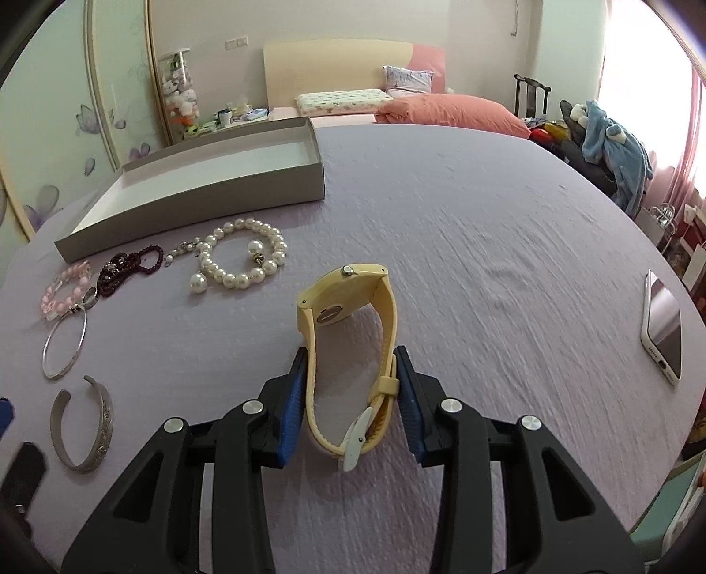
Input: the depth at the spot at 460,71? In centimetres, please. Answer in JSON.
Output: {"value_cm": 179.7}
Input: Is the table at pixel 507,247 farther from the camera than the spot at 544,299? Answer in JSON.
Output: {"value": true}
